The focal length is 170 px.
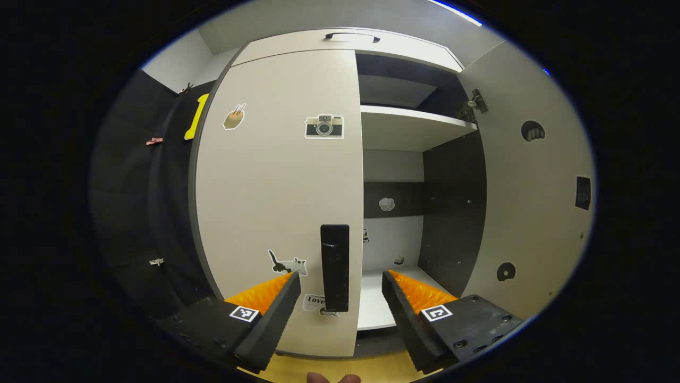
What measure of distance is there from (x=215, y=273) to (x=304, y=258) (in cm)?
16.9

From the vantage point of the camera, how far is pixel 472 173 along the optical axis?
0.250 m

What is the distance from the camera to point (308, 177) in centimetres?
21.0

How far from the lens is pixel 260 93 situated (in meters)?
0.201

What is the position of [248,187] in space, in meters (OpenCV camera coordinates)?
(-0.120, -0.011, 0.203)

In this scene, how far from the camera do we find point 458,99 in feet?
0.767

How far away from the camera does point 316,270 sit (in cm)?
21.3

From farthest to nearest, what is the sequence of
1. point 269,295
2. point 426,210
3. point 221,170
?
point 426,210 → point 221,170 → point 269,295

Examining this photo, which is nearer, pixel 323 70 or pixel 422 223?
pixel 323 70

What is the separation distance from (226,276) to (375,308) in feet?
1.017

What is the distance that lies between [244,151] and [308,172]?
0.100m

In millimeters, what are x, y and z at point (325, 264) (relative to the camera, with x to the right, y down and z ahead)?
(-15, 87, 174)

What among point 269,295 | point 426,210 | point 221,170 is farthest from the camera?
point 426,210

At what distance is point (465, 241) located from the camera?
0.857ft

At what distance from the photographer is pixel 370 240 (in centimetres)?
49.8

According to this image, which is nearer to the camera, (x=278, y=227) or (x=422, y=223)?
(x=278, y=227)

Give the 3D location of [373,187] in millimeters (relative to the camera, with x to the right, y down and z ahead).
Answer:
(102, -24, 491)

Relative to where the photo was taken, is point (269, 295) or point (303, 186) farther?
point (303, 186)

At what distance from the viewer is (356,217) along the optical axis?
21.4 centimetres

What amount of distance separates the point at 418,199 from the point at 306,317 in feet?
1.545

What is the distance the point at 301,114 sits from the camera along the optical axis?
20.8cm

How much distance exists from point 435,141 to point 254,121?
1.214 feet

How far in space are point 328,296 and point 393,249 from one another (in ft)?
1.243
